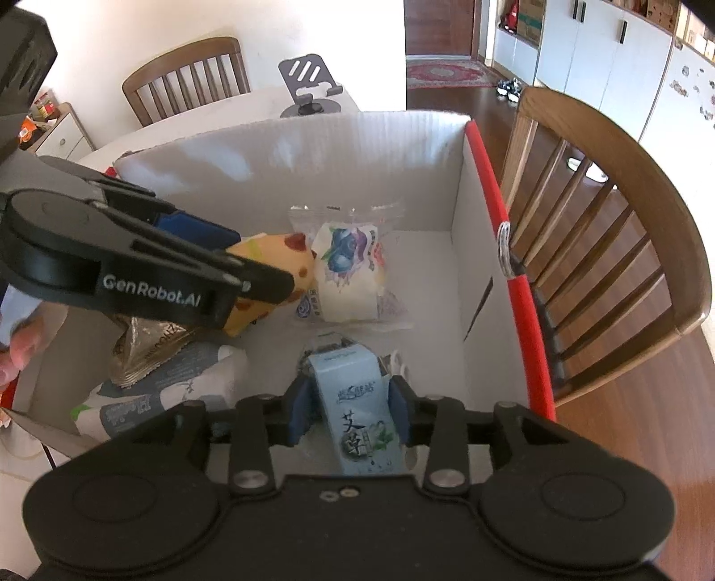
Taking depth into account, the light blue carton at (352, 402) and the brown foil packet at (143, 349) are 13.3 cm apart.
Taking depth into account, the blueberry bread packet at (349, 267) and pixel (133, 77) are 109.3 cm apart.
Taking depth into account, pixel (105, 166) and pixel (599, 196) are 75.3 cm apart.
